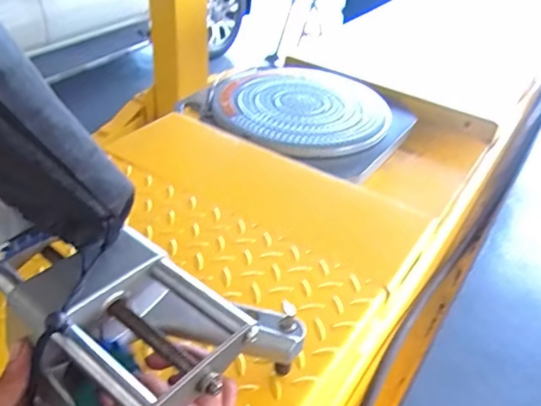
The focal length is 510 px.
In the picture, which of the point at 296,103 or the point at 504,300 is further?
the point at 504,300

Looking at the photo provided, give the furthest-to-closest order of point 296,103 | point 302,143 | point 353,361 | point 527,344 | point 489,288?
point 489,288 > point 527,344 > point 296,103 > point 302,143 > point 353,361

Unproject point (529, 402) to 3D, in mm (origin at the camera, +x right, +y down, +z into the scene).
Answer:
(905, 696, 1783)

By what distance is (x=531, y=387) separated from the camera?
1842 millimetres

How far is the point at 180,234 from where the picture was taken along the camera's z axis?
25.74 inches

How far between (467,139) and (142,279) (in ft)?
2.68

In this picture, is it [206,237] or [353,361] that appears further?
[206,237]

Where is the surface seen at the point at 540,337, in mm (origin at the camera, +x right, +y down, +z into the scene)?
(1102, 546, 2081)

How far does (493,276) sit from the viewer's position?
231.8 centimetres

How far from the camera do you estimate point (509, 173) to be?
3.832 ft

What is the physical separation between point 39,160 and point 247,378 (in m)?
0.30

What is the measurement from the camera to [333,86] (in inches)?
43.37

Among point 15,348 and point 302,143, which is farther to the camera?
point 302,143

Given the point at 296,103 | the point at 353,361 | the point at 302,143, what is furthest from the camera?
the point at 296,103

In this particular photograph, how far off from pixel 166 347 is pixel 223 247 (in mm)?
273

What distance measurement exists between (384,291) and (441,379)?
1.35 metres

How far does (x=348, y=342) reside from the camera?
542 millimetres

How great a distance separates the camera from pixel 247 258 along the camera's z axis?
24.68 inches

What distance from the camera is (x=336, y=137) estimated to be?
35.56 inches

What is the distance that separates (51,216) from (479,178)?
0.78 m

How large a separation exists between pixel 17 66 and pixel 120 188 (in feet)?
0.41

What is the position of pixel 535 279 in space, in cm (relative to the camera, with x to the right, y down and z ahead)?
(123.8, 35.5, 238.1)

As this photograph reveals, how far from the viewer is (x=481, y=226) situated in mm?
1017
